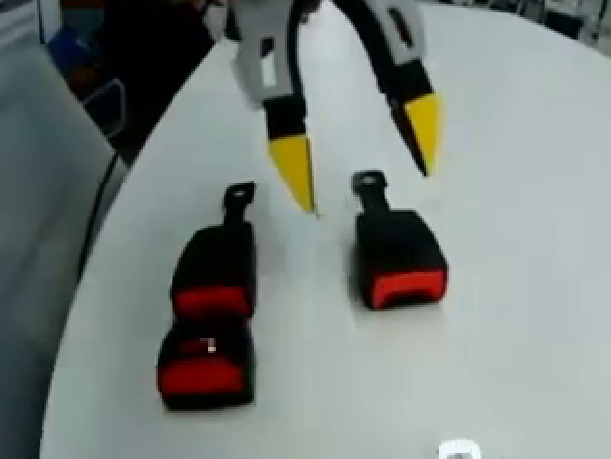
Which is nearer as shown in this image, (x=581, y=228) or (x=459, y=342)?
(x=459, y=342)

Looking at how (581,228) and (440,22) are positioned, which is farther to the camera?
(440,22)

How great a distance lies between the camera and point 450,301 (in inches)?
9.30

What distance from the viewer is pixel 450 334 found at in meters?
0.217

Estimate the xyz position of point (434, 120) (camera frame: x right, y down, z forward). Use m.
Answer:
(0.066, -0.061, 0.208)

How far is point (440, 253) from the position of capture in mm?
227

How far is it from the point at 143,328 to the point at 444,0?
557.4cm

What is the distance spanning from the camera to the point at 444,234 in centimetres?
28.7

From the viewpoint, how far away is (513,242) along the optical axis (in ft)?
0.905

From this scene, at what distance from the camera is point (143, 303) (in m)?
0.265

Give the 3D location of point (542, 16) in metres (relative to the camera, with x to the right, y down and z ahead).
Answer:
(2.607, -2.844, 3.982)

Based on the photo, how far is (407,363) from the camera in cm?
20.5

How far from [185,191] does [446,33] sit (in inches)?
33.36

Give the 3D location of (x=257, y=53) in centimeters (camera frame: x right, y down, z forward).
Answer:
(-3.0, -9.3, 20.1)

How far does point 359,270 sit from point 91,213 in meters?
0.280

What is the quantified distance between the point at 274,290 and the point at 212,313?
4.9 centimetres

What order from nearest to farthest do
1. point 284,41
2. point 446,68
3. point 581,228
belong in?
point 284,41 < point 581,228 < point 446,68

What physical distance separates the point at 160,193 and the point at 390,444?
30.5 cm

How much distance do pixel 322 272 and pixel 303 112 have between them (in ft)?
0.350

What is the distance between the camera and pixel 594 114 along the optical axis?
506 millimetres

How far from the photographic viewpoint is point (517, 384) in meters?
0.184

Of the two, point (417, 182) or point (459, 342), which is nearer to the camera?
point (459, 342)

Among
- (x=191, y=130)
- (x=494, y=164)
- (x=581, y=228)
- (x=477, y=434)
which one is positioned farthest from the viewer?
(x=191, y=130)
